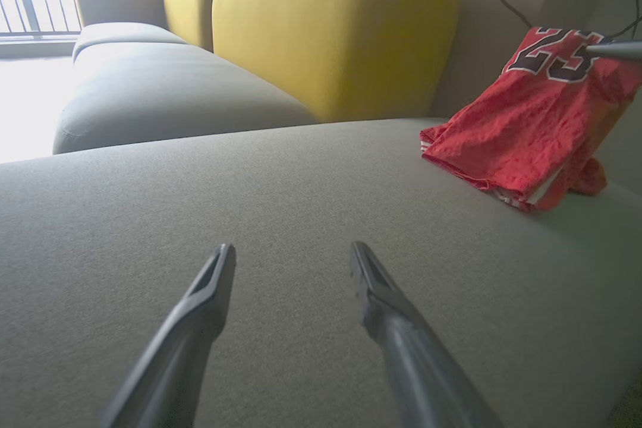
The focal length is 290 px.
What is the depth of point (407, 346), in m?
0.07
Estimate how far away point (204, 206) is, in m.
0.27
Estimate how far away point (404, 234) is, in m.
0.27
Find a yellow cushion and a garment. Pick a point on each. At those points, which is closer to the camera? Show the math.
Yellow cushion: at (326, 53), depth ≈ 72.1 cm
Garment: at (529, 131), depth ≈ 34.6 cm
Depths: 34.6 < 72.1
Closer to the camera: garment
